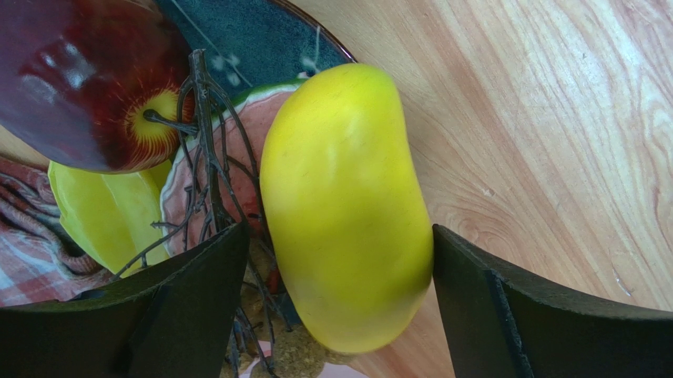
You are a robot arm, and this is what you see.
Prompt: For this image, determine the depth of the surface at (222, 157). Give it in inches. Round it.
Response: around 6 in

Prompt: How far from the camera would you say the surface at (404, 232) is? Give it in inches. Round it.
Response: around 5 in

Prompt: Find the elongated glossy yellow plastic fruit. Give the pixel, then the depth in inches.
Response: (345, 206), 4 in

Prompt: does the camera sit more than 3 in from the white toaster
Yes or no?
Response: I can't find the white toaster in this picture.

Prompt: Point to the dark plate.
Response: (252, 43)

